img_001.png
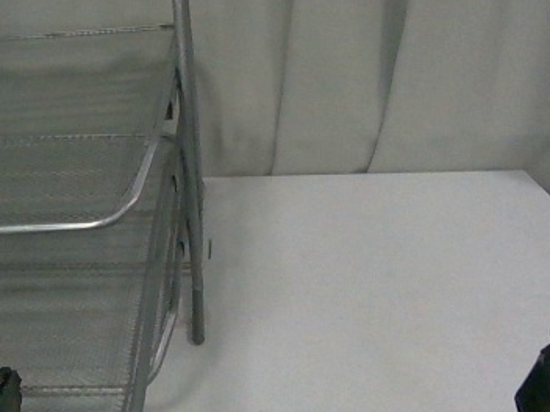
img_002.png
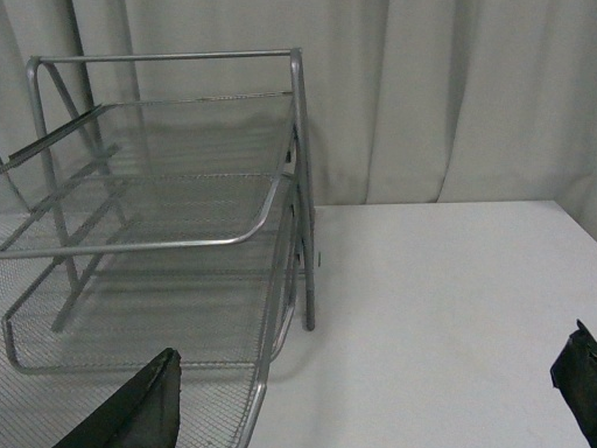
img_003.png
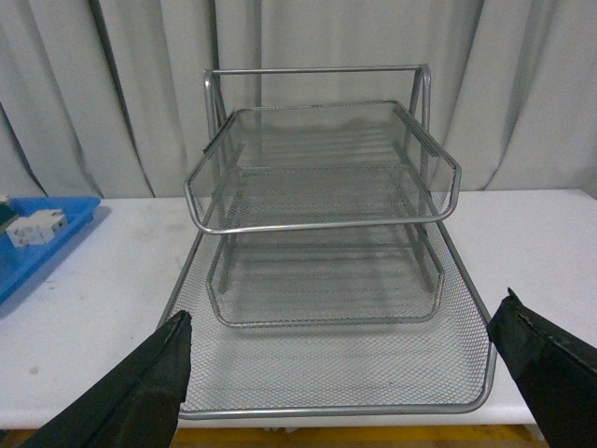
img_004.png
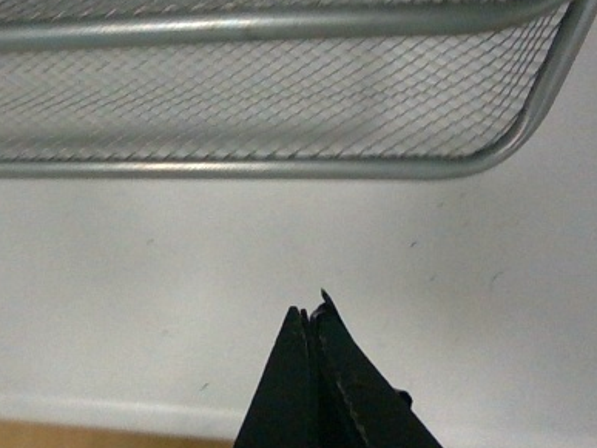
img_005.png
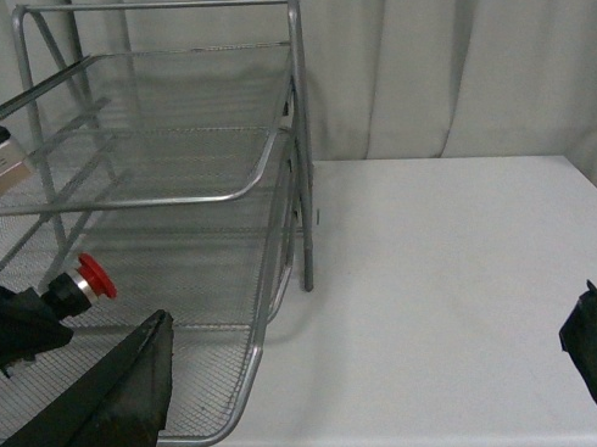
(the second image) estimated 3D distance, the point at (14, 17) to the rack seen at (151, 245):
452 mm
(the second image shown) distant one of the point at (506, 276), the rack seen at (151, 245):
the point at (506, 276)
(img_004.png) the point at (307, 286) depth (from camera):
206 mm
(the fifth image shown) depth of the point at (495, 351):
421 mm
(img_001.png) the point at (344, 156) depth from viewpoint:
733 mm
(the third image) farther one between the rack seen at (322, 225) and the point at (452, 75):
the point at (452, 75)
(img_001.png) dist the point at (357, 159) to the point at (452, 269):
198 mm
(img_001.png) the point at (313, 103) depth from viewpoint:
691 mm
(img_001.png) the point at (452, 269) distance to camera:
589 mm
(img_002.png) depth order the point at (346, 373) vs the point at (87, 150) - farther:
the point at (87, 150)
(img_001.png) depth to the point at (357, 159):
738 mm
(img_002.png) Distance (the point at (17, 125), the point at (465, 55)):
635 mm
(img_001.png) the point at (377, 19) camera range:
651 mm
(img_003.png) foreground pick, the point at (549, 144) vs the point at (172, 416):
the point at (172, 416)
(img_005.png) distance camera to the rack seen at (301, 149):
466 mm
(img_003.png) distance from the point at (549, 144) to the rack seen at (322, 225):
554 mm
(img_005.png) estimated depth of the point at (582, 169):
712 mm
